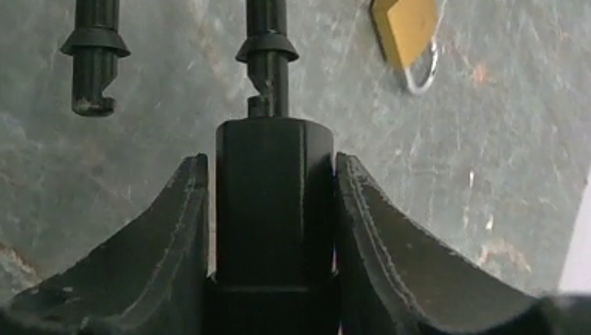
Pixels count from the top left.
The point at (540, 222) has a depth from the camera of four hundred ninety-five millimetres.
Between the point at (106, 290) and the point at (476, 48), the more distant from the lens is the point at (476, 48).
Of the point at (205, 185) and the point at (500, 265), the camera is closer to the point at (205, 185).
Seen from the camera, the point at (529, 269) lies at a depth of four hundred eighty-six millimetres.
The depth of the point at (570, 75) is five hundred five millimetres.
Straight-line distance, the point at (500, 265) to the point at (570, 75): one hundred sixty-eight millimetres.
